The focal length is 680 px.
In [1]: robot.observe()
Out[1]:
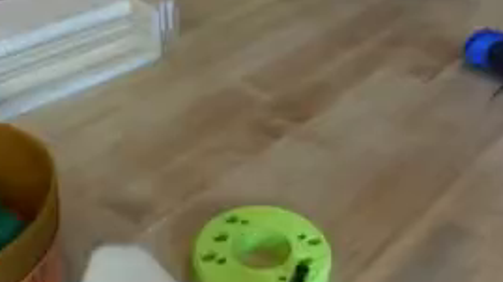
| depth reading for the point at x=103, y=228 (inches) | 18 |
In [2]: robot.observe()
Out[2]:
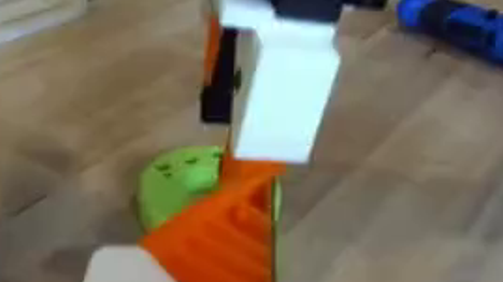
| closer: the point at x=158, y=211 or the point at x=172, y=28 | point at x=158, y=211 |
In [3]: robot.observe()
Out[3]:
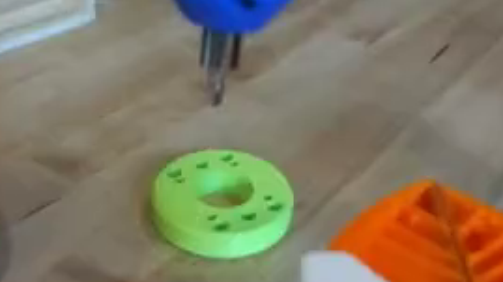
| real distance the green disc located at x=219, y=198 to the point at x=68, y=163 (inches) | 4 |
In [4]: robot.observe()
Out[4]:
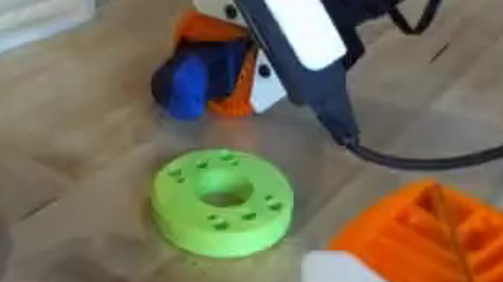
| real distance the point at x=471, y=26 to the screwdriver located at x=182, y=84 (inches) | 14 |
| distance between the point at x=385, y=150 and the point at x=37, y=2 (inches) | 13 |
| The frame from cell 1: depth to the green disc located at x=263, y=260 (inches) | 17 |
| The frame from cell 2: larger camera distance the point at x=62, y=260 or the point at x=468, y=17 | point at x=468, y=17 |
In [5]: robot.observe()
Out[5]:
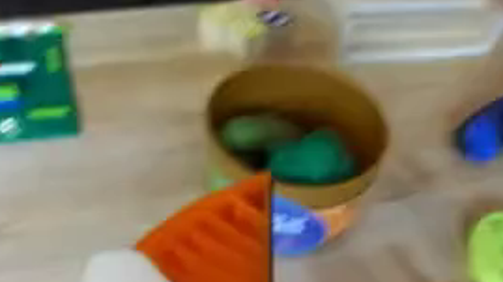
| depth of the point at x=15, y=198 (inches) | 21 |
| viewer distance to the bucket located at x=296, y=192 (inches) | 18 |
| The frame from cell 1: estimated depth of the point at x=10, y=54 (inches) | 23 |
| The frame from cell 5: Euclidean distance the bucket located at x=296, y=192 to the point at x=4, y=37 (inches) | 15 |
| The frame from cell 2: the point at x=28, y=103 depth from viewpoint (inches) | 20 |
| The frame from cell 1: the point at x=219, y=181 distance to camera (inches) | 20 |
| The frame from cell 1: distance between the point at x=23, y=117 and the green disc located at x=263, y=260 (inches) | 10 |
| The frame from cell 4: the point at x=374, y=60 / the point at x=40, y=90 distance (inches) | 12 |
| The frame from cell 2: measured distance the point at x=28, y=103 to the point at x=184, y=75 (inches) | 5 |
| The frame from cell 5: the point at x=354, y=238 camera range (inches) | 22 |
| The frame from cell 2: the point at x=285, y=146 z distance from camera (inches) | 12 |
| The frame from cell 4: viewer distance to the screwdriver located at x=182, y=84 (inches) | 19 |
